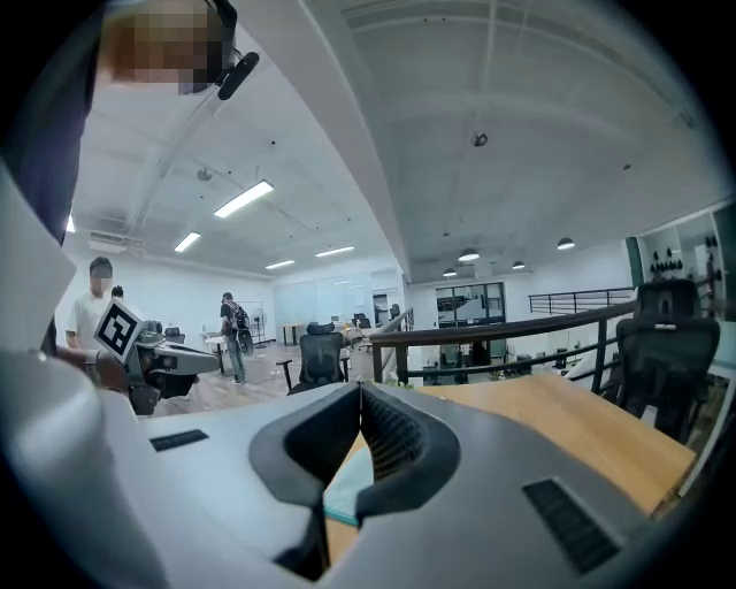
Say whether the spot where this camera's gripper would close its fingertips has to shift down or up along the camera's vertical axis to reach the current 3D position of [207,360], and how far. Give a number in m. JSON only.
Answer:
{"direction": "down", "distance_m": 0.041}

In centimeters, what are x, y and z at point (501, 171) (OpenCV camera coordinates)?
(244.1, -222.7, 216.3)

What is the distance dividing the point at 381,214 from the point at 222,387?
359.1 centimetres

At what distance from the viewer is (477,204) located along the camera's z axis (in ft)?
10.212

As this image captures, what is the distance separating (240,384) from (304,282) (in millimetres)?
3686

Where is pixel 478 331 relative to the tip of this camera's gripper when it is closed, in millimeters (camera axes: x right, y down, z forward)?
(612, 124, 697)

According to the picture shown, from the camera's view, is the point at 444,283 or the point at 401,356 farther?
the point at 444,283

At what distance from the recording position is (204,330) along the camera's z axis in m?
3.659

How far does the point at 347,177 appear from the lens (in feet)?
9.416

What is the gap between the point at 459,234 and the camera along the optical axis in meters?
4.381

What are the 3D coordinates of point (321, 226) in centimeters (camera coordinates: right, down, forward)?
(-114.7, -197.0, 445.9)

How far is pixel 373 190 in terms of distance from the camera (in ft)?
4.474

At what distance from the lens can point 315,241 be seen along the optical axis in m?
5.179

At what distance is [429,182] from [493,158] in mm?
1179

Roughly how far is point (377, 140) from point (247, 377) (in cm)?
445.3

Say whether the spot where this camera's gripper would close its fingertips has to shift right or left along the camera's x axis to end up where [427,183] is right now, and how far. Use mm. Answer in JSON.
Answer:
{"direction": "right", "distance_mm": 1162}

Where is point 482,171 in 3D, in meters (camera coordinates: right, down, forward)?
(2.066, -2.195, 2.266)

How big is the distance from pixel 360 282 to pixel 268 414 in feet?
17.670

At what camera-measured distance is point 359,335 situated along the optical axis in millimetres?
2160

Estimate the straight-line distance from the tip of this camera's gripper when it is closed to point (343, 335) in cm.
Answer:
196.1

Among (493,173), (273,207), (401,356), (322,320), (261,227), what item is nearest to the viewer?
(401,356)

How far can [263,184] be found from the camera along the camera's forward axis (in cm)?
180.9

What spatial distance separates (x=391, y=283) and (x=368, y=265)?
94.5 centimetres

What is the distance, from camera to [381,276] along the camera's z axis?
5.523 meters

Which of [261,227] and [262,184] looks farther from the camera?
[261,227]

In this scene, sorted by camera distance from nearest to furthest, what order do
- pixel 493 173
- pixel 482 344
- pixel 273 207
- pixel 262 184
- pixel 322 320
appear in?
pixel 262 184 → pixel 493 173 → pixel 273 207 → pixel 322 320 → pixel 482 344

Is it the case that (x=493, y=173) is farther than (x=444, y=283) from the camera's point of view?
No
